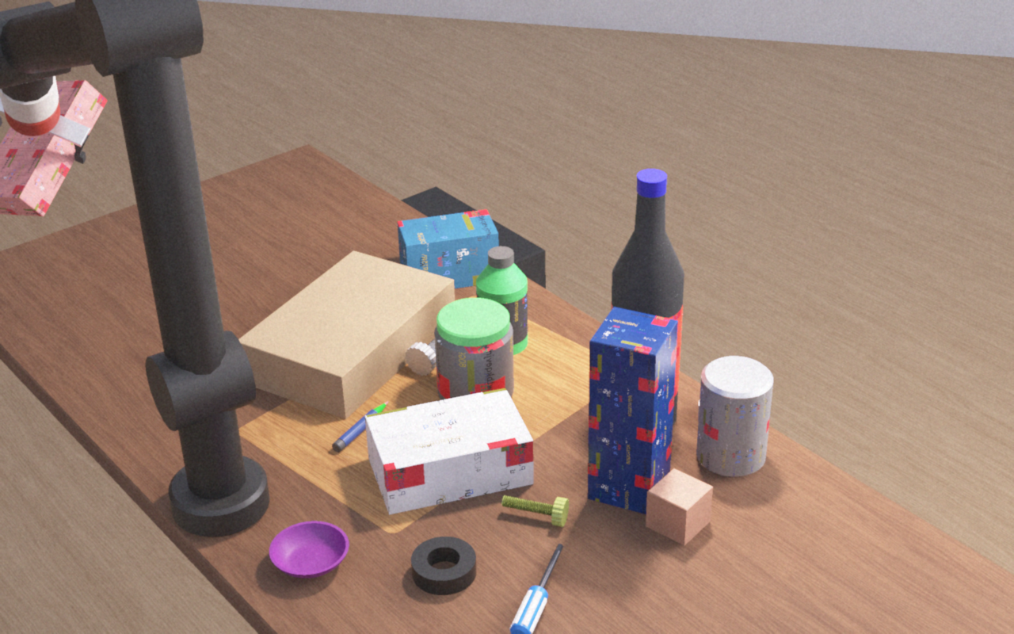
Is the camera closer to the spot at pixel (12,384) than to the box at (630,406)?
no

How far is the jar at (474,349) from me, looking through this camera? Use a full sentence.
The z-distance from the camera to the jar at (474,349) is 1.6 metres.

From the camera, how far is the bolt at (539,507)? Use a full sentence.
Relative to the camera, the bolt at (539,507) sits at a depth of 1.5 metres.

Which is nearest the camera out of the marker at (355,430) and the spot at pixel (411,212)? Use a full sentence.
Looking at the marker at (355,430) and the spot at pixel (411,212), what sits nearer the lens is the marker at (355,430).

